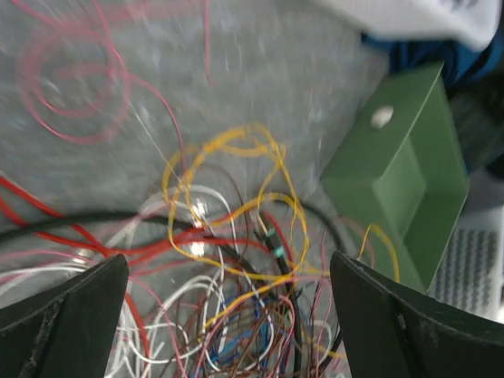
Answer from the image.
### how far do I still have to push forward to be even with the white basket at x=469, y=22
The along-axis distance from the fingertips to the white basket at x=469, y=22 works out to 24.2 centimetres.

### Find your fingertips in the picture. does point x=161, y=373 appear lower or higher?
Point x=161, y=373 is lower in the picture.

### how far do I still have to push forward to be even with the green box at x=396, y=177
The along-axis distance from the fingertips to the green box at x=396, y=177 works out to 26.0 centimetres.

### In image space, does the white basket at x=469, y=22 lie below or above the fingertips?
The white basket at x=469, y=22 appears above the fingertips in the frame.

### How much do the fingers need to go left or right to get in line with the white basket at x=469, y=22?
Centering the tool tip on the white basket at x=469, y=22 calls for a sideways translation of 20.6 centimetres right.

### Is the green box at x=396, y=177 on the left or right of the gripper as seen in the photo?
Aligning the TCP with the green box at x=396, y=177 requires a shift to the right.

